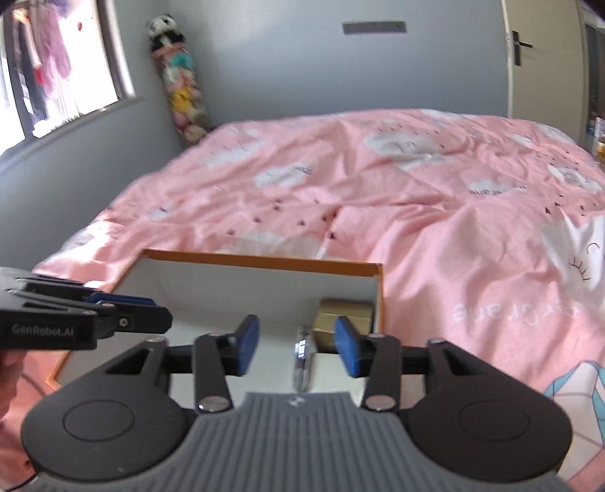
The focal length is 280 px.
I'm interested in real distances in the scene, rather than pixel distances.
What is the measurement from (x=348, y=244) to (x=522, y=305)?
274 millimetres

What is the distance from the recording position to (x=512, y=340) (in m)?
0.171

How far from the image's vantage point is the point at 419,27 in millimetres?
1310

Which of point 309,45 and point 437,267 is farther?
point 309,45

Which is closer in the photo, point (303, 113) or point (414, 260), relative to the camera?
point (414, 260)

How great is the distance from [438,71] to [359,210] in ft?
5.855

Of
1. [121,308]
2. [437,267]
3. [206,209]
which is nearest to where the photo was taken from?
[121,308]

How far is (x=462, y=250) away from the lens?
284mm

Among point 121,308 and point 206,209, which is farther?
point 206,209

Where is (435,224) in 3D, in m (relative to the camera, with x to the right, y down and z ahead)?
(0.186, -0.041, 0.353)

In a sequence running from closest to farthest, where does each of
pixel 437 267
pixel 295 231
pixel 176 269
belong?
1. pixel 437 267
2. pixel 176 269
3. pixel 295 231

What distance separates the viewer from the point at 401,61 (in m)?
1.510

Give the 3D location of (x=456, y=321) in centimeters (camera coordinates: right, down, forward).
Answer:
(13.6, 5.8, 21.1)

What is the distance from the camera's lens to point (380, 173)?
617 millimetres

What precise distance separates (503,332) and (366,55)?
2.005 m

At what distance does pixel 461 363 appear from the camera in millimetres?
72

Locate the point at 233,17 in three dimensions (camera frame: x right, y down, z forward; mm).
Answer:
(-492, -1789, 1538)

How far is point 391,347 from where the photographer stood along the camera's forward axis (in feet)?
0.293

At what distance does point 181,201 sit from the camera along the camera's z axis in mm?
664

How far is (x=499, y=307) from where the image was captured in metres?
0.198

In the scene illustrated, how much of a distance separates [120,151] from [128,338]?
177.8 centimetres

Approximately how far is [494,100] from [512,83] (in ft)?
0.702

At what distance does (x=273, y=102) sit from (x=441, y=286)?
2.080 m
